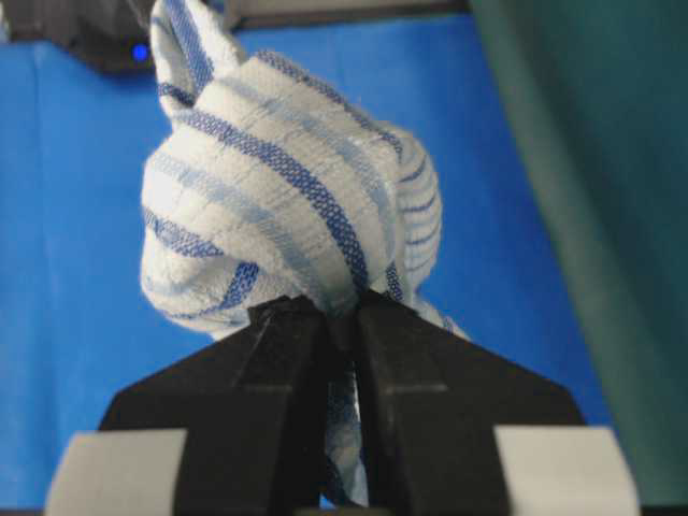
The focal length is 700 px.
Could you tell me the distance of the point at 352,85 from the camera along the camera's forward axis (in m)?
0.61

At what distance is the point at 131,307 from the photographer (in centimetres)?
53.6

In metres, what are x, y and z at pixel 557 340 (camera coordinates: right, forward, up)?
(0.172, 0.551, -0.057)

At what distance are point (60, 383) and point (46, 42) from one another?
0.30 metres

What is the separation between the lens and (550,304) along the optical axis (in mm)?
561

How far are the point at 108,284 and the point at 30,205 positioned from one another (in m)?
0.10

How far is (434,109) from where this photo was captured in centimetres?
61.4

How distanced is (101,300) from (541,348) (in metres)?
0.34

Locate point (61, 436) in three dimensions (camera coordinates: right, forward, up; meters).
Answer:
(-0.203, 0.509, -0.123)

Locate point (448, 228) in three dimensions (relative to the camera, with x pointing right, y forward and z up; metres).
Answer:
(0.089, 0.572, 0.032)

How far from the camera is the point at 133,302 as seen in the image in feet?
1.76

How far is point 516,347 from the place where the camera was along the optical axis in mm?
544

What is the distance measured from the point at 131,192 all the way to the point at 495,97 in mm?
328

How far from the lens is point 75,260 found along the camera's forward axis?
1.784 ft

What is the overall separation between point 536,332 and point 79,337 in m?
0.35

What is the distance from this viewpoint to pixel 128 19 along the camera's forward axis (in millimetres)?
595

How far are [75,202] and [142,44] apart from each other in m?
0.15

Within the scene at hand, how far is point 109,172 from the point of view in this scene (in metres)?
0.56
